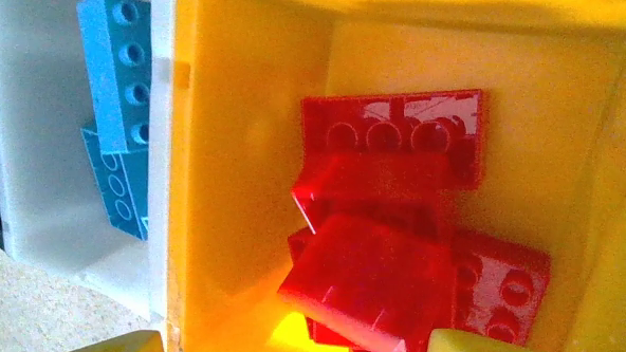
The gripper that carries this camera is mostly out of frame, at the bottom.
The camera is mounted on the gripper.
Prompt: To point the jaws dead-on at the yellow bin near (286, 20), how much should they move horizontally and vertically in the end effector's frame? Round it. Answer in a sentence.
Response: The planar move that aligns the end effector with the yellow bin is 0.00 m to the left and 0.06 m up.

Prompt: lateral delta fingertips to the red lego near (502, 276)
Round it. Answer in a sentence.
Response: Measured left/right from the fingertips, the red lego near (502, 276) sits 0.07 m to the right.

Prompt: How far does the camera sit from the yellow bin? Round it. Answer in a sentence.
Response: The camera is separated from the yellow bin by 0.14 m.

